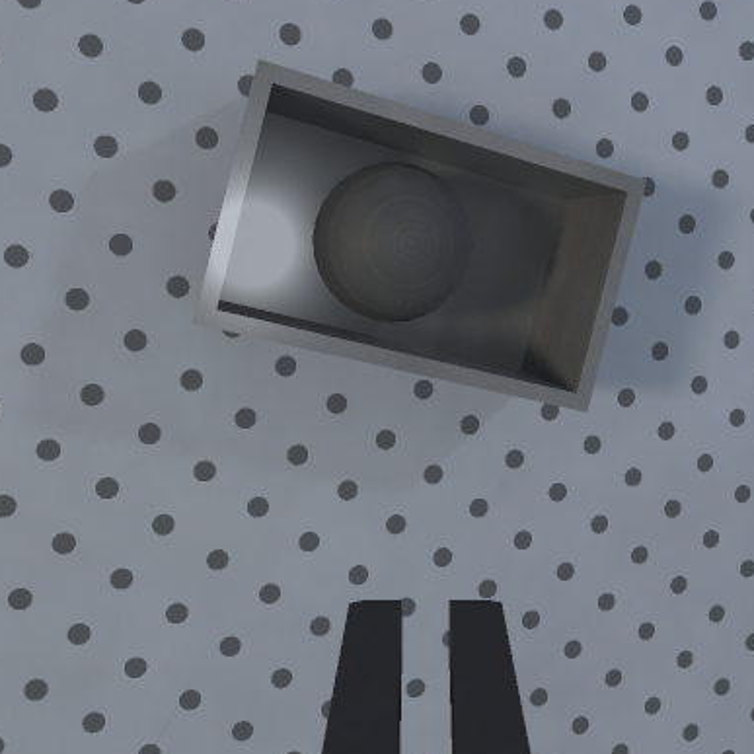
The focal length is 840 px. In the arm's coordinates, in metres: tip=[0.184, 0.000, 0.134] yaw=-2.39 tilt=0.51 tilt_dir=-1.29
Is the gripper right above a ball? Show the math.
Ball: pixel (392, 242)
Spot straight below the gripper: (312, 421)
Gap right in the picture ≈ 0.015 m
Gap up in the picture ≈ 0.052 m
Picture right, in the arm's axes = (cos(yaw), sin(yaw)) = (cos(-2.39), sin(-2.39)) = (-0.731, -0.683)
Picture up, in the arm's axes = (-sin(yaw), cos(yaw)) = (0.683, -0.731)
Move = gap right × picture right + gap up × picture up = 0.015 × (-0.731, -0.683) + 0.052 × (0.683, -0.731) = (0.025, -0.048) m
New position = tip + move = (0.184, 0.000) + (0.025, -0.048) = (0.209, -0.048) m
Distance to move = √(0.025² + (-0.048)²) = 0.054 m
Lined up (within 0.02 m)? 0.054 ≥ 0.02, so no
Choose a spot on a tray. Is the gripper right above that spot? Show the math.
Tray: pixel (515, 275)
Spot straight below the gripper: (312, 421)
Gap right in the picture ≈ 0.062 m
Gap up in the picture ≈ 0.042 m
Picture right, in the arm's axes = (cos(yaw), sin(yaw)) = (cos(-2.39), sin(-2.39)) = (-0.731, -0.683)
Picture up, in the arm's axes = (-sin(yaw), cos(yaw)) = (0.683, -0.731)
Move = gap right × picture right + gap up × picture up = 0.062 × (-0.731, -0.683) + 0.042 × (0.683, -0.731) = (-0.017, -0.073) m
New position = tip + move = (0.184, 0.000) + (-0.017, -0.073) = (0.167, -0.073) m
Distance to move = √((-0.017)² + (-0.073)²) = 0.075 m
Lined up (within 0.02 m)? 0.075 ≥ 0.02, so no
